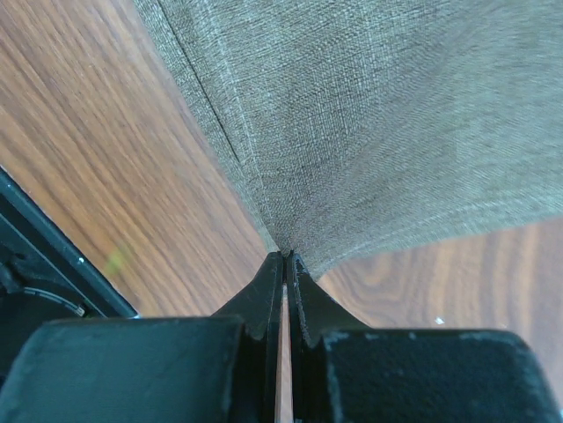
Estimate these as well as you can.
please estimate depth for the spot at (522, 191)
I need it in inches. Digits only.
6.6
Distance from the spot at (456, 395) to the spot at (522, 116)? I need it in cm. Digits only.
15.8
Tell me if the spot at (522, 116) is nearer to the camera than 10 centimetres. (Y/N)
N
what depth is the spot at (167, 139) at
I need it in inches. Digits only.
6.5
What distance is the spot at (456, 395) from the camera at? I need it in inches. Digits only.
1.2
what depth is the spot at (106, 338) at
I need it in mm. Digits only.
33
